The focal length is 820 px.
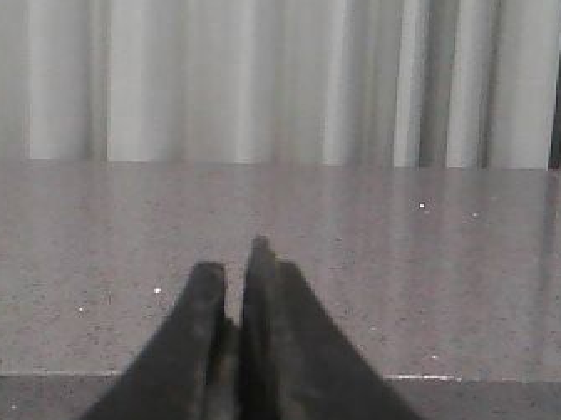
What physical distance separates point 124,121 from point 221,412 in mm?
1152

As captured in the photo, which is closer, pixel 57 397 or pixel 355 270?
pixel 57 397

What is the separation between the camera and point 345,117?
1213 millimetres

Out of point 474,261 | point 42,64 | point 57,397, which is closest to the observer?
point 57,397

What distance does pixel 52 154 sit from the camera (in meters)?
1.22

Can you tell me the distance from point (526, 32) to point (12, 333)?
2.850 ft

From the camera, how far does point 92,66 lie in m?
1.22

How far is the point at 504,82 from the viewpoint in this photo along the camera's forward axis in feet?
4.07

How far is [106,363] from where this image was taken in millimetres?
627

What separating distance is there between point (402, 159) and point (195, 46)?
35.7 centimetres

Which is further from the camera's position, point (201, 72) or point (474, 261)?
point (201, 72)

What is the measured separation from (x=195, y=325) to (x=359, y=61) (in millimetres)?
1123

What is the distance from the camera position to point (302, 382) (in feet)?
0.29

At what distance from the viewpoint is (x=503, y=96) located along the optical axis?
124.7 centimetres

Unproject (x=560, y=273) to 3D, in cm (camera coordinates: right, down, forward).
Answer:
(27.6, 6.2, 83.8)

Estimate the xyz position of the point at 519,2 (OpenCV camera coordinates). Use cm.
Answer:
(35.1, -30.5, 119.9)

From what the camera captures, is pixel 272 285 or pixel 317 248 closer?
pixel 272 285

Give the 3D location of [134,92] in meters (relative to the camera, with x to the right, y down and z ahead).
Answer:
(-0.215, -0.172, 1.191)

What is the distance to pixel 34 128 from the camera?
3.908ft

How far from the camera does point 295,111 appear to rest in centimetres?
124.2

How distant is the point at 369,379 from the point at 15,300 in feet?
2.24

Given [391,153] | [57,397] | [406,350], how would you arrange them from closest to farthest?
1. [57,397]
2. [406,350]
3. [391,153]
